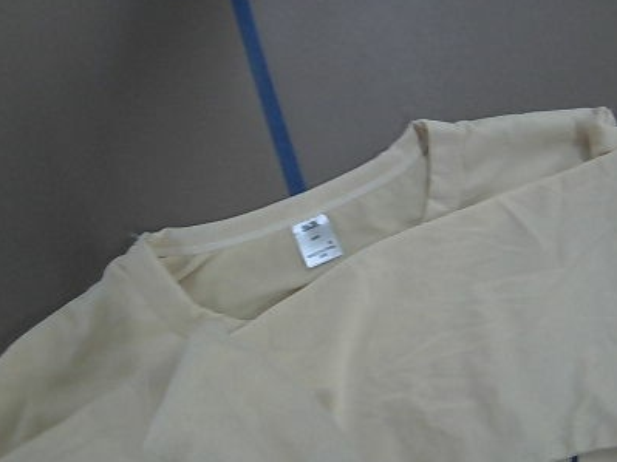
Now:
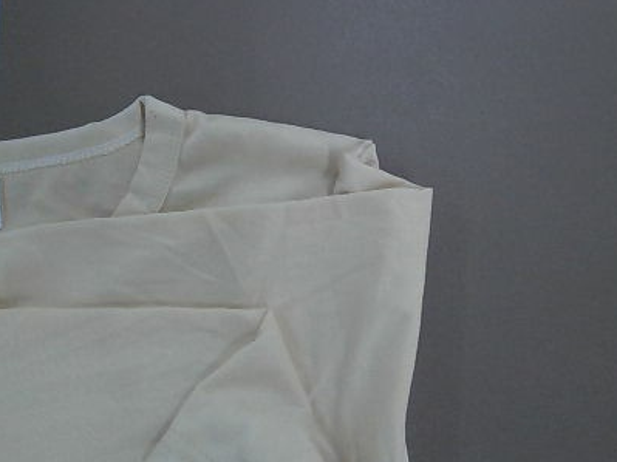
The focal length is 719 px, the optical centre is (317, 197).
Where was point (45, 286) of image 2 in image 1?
[397, 289]
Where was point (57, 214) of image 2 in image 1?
[383, 231]
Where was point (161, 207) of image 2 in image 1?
[460, 204]
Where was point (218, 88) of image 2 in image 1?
[468, 98]
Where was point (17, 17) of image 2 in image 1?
[292, 85]
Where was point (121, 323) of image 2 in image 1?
[465, 302]
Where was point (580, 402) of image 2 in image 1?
out of view
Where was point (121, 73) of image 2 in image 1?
[389, 107]
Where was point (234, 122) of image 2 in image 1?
[492, 121]
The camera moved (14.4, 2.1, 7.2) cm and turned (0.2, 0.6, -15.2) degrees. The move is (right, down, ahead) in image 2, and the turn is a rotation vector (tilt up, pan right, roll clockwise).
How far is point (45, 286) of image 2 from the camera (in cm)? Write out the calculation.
Match in image 1: (397, 289)
Lens distortion: small
Corrected for the turn = (397, 289) rotated by (-0.2, -0.6, 15.2) degrees = (362, 308)
Parallax in x = 362 − 45 = 317 px
Pixels from centre = 362 − 317 = 45 px
Depth = (focal length × move right − pixels from centre × move ahead) ÷ parallax = (719 × 14.4 − 45 × 7.2) ÷ 317 = (10353.6 − 324) ÷ 317 = 10029.6 ÷ 317 = 31.6 cm
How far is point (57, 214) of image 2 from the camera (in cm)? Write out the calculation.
Match in image 1: (383, 231)
Lens distortion: small
Corrected for the turn = (383, 231) rotated by (-0.2, -0.6, 15.2) degrees = (364, 249)
Parallax in x = 364 − 57 = 307 px
Pixels from centre = 364 − 317 = 47 px
Depth = (focal length × move right − pixels from centre × move ahead) ÷ parallax = (719 × 14.4 − 47 × 7.2) ÷ 307 = (10353.6 − 338.4) ÷ 307 = 10015.2 ÷ 307 = 32.6 cm
